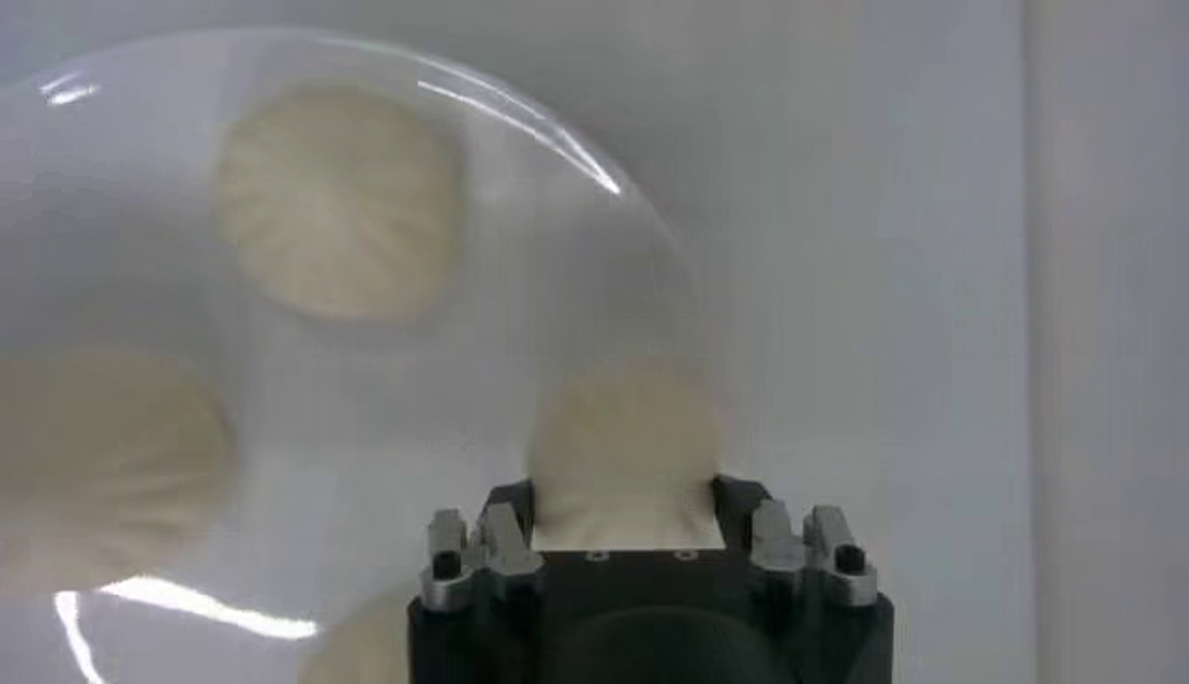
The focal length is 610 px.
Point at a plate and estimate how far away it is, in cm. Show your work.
Location: (381, 411)
Endpoints: (353, 39), (353, 610)
Size in the image = 610 - 39 = 571 px
True size ~ 20.8 cm
Depth = focal length * true size / size in the image = 610 * 20.8 / 571 = 22.2 cm
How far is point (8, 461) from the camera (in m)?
0.221
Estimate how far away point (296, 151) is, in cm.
21.5
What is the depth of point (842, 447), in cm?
29.7
